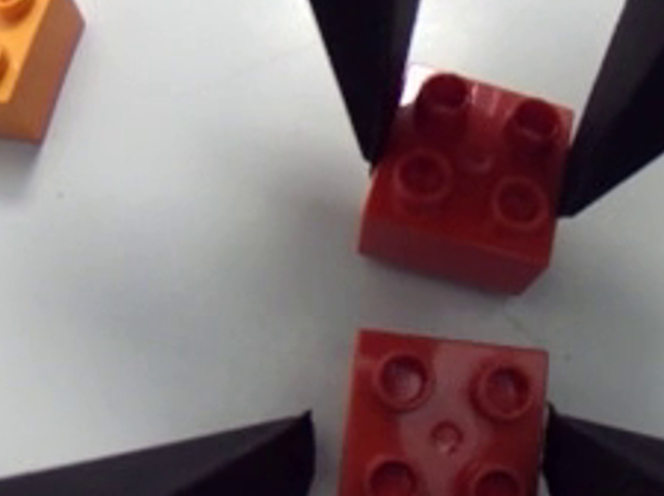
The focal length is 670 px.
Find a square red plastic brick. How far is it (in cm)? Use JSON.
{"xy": [444, 426], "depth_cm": 10.2}
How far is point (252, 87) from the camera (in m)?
0.134
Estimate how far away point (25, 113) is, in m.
0.114
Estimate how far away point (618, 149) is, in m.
0.092
